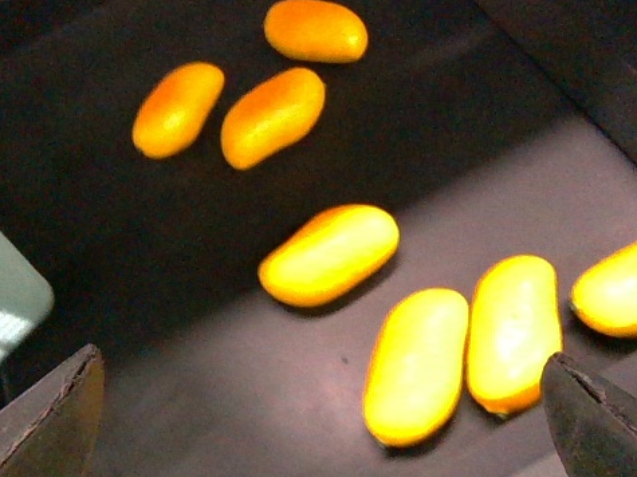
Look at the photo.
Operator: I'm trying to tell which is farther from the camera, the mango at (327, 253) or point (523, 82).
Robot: point (523, 82)
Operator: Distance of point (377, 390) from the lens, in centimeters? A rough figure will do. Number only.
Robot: 34
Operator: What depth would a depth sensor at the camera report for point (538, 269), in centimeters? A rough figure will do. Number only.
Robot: 36
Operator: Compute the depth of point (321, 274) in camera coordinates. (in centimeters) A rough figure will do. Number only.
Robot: 39
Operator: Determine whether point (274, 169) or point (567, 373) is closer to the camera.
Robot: point (567, 373)
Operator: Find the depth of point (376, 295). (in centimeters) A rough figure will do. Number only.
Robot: 41
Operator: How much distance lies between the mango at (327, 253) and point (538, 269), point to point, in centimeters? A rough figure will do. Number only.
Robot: 14
